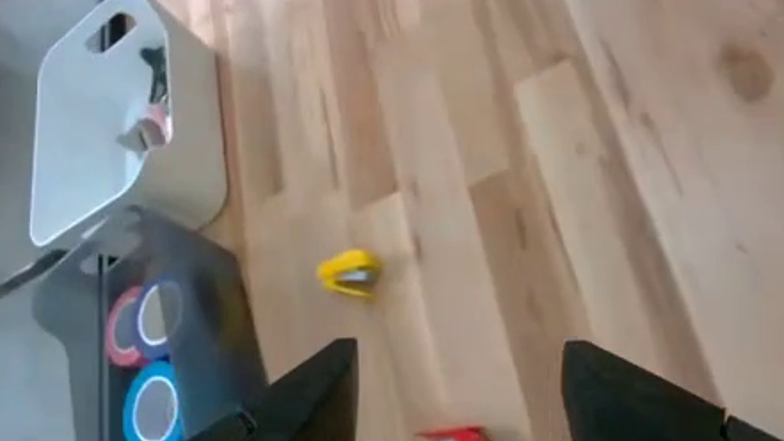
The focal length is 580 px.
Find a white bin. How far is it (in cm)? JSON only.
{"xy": [96, 176], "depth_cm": 50.7}
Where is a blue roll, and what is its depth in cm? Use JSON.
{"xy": [152, 408], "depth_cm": 36.2}
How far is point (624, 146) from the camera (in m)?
0.302
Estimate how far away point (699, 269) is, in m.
0.269
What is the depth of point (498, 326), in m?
0.315
